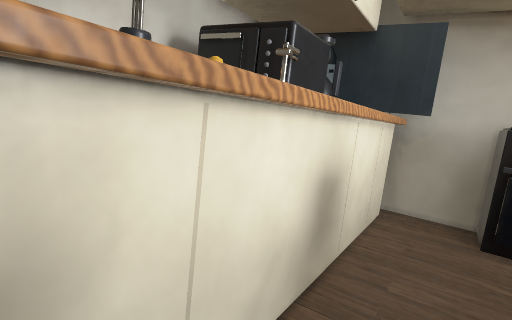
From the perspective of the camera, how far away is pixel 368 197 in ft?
7.89

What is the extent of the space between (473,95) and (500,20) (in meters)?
0.62

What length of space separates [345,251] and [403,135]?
5.078ft

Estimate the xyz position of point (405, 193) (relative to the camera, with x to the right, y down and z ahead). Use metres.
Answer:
(1.452, 0.325, 3.073)

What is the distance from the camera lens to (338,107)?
1.22 metres

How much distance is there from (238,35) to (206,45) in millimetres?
249

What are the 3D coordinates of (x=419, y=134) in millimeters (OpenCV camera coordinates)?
(1537, -240, 2974)

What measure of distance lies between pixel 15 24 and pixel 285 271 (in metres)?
1.17

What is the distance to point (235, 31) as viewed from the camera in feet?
5.95

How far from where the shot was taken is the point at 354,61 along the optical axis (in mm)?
2936

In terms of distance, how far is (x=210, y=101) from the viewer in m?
0.71

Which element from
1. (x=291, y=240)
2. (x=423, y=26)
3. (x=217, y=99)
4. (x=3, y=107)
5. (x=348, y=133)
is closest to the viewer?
(x=3, y=107)

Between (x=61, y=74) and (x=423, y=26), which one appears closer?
(x=61, y=74)

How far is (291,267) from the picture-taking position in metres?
1.32

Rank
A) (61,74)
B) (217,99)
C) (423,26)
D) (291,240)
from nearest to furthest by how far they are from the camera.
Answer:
1. (61,74)
2. (217,99)
3. (291,240)
4. (423,26)

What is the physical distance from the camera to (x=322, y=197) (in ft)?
4.90

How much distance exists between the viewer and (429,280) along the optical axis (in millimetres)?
1781

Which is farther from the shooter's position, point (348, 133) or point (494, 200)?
point (494, 200)

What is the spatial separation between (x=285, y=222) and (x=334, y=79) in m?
1.46

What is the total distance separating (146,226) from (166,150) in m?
0.15

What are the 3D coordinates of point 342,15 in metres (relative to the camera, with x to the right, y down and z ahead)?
(0.686, -1.145, 2.508)

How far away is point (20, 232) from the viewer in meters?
0.44

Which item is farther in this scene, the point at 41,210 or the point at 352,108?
the point at 352,108
